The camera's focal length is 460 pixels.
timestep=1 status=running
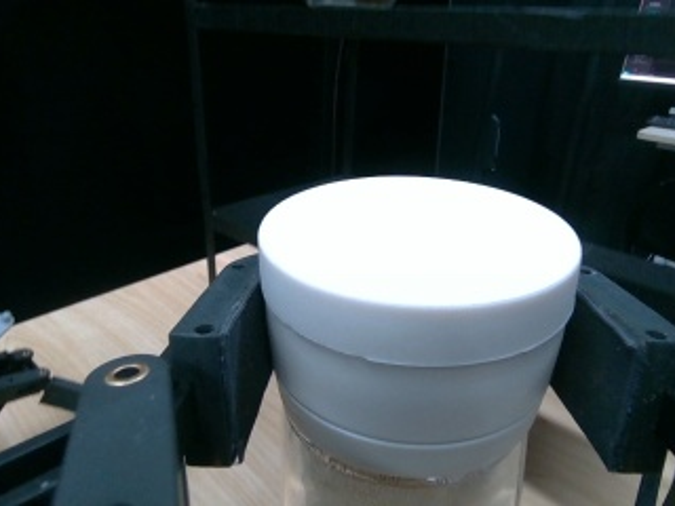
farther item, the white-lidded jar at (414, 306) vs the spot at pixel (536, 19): The spot at pixel (536, 19)
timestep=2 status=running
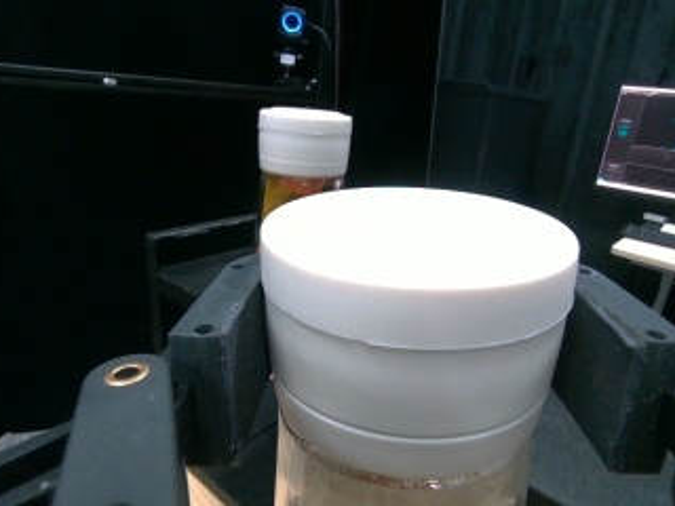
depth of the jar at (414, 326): 0.06 metres
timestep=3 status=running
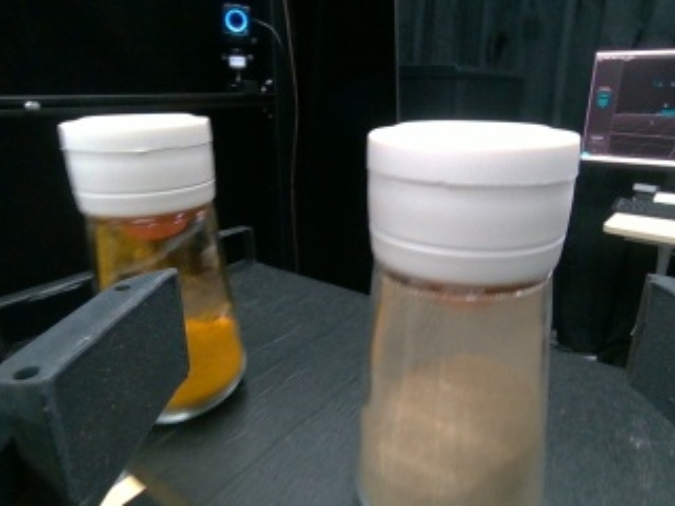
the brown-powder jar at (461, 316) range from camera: 0.12 metres
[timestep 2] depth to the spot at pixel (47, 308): 1.09 metres
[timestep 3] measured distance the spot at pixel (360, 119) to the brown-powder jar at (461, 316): 1.22 metres
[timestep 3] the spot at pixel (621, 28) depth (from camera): 1.69 metres
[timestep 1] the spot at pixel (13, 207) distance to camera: 1.01 metres
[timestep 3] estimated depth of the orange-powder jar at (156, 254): 0.19 metres
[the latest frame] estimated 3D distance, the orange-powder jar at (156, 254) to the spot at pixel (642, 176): 1.94 metres
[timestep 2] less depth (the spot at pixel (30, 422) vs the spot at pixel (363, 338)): The spot at pixel (363, 338)
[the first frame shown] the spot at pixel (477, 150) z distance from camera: 1.71 metres
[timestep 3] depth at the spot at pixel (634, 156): 1.55 metres
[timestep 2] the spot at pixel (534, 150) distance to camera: 2.04 metres
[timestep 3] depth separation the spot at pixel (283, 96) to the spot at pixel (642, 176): 0.30 metres
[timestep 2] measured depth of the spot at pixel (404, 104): 1.33 metres
